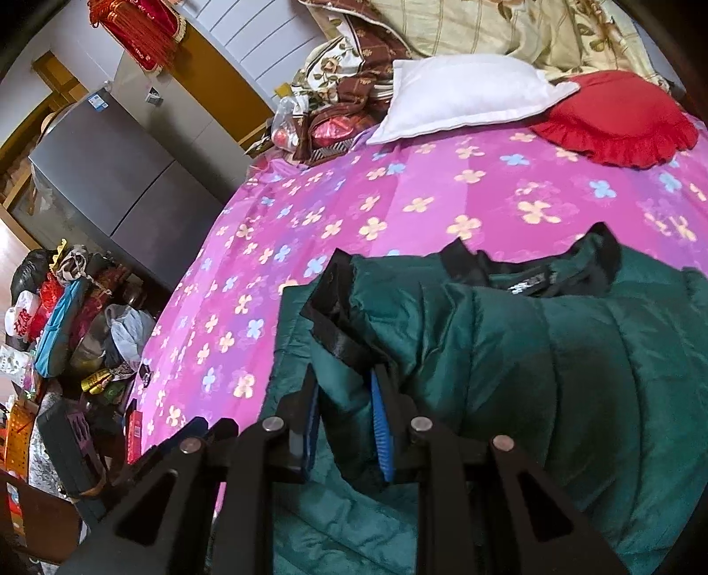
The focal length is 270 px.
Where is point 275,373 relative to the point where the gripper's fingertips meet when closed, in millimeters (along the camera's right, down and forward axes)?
(-64, 31, 117)

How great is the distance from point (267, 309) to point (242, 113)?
1.152m

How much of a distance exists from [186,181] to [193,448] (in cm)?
151.1

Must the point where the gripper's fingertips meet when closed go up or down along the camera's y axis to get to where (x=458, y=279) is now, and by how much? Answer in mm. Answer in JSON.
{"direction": "up", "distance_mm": 56}

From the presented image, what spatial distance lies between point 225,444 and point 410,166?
1.521 feet

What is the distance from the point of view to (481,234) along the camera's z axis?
26.5 cm

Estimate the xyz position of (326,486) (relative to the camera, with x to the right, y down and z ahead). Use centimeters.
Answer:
(-1.2, 14.5, 17.9)

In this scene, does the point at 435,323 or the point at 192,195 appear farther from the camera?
the point at 192,195

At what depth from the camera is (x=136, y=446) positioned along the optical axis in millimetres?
414

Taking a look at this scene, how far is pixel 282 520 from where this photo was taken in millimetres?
175

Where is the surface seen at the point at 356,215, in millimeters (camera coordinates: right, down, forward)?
(24, -137, 411)

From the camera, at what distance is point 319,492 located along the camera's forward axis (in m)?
0.178

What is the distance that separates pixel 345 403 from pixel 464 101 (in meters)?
0.516

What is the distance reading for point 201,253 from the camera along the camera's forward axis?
2.434ft

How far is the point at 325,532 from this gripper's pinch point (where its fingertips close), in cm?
14.5

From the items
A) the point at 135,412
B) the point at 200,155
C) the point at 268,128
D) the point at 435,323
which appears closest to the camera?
the point at 435,323

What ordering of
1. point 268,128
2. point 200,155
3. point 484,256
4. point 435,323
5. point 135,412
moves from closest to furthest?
point 435,323, point 484,256, point 135,412, point 268,128, point 200,155

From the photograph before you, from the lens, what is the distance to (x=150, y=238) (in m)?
1.048

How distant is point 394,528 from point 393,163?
493 millimetres

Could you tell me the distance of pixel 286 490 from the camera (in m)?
0.191

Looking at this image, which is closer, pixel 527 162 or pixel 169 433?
pixel 527 162

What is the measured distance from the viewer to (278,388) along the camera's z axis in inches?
9.17

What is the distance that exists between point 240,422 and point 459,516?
1.073 ft

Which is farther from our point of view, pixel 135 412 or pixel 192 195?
pixel 192 195

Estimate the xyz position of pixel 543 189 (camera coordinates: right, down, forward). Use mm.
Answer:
(247, -139, 242)

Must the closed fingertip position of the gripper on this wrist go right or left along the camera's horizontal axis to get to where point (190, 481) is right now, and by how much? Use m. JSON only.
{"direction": "left", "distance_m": 0.038}

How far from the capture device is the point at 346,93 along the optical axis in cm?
59.7
